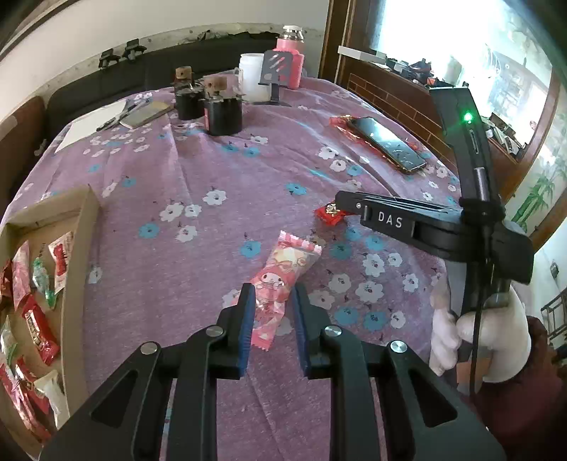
How much deeper does the point at x=341, y=291 sit in the image than the point at x=247, y=414 (m)? -> 0.063 m.
what is distance between the point at x=237, y=76 and the point at x=336, y=159
Give it in m. -> 0.287 m.
Report the depth value at the point at x=124, y=121. Give it in m. -> 0.335 m.
Which is further into the scene, the point at x=331, y=77 or the point at x=336, y=159? -> The point at x=331, y=77.
Which is farther from the spot the photo was taken from, the point at x=237, y=76 or the point at x=147, y=89? -> The point at x=147, y=89.
If you stretched a string from the point at x=247, y=414 straight to the point at x=331, y=77, how long would it be (m)? -> 1.759 m.
